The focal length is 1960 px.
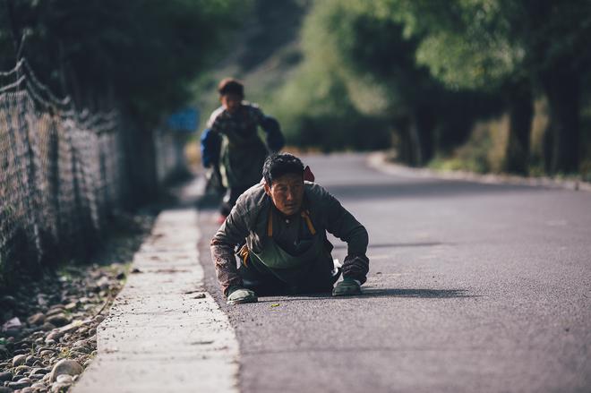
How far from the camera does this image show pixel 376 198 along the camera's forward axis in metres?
40.8

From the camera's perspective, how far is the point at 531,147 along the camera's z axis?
2232 inches

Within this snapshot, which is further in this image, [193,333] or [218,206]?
[218,206]

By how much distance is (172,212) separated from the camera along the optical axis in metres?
36.3

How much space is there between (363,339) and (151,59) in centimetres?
2899

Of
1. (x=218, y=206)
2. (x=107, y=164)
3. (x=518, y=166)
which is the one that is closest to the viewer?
(x=107, y=164)

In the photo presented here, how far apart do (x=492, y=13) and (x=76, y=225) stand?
18.9 metres

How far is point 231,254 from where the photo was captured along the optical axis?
45.4ft

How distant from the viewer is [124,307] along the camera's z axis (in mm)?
14273

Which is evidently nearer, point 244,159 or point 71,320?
point 71,320

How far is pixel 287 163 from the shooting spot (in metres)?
13.0

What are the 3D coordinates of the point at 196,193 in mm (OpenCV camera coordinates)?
(-2784, -76, 55219)

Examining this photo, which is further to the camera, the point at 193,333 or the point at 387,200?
the point at 387,200

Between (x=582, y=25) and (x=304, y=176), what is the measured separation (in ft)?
83.5

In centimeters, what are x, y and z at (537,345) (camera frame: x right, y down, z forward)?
(122, 75, 985)

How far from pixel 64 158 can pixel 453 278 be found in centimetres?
1004

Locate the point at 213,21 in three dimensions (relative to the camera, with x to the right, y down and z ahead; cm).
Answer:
(-202, -432, 4828)

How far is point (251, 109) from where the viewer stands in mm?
20344

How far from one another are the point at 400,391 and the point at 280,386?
610 millimetres

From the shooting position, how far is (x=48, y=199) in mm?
21391

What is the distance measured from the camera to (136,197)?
45594mm

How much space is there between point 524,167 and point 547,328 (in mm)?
42682

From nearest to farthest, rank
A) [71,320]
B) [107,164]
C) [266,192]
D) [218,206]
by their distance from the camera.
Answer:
[266,192], [71,320], [107,164], [218,206]
